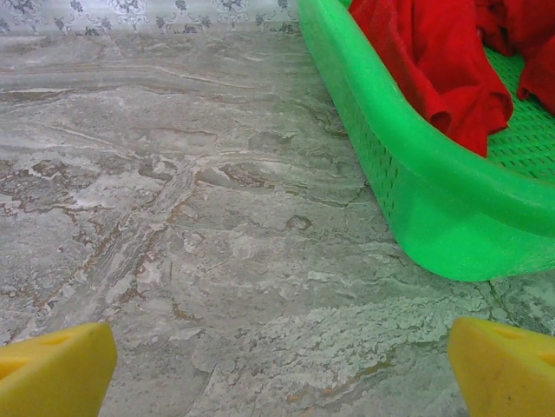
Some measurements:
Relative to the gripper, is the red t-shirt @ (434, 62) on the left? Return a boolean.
False
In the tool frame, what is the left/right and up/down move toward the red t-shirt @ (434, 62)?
Right: 9.7 centimeters; up: 6.5 centimeters.
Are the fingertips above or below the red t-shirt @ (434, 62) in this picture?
Below.
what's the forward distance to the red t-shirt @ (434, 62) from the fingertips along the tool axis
15.9 centimeters.
